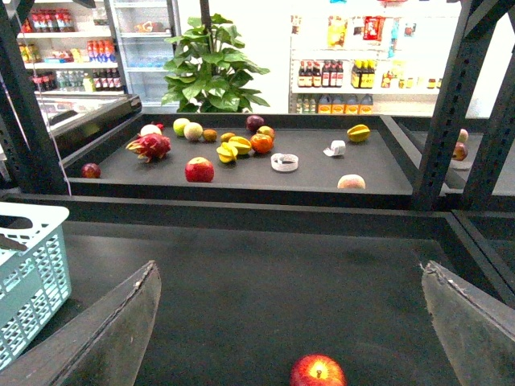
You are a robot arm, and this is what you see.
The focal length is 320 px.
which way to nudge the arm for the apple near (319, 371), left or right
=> right
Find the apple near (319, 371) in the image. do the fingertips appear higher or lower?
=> higher
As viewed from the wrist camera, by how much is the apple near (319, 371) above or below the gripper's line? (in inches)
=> down: 14.3 inches
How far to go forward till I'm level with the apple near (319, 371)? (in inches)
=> 7.3 inches
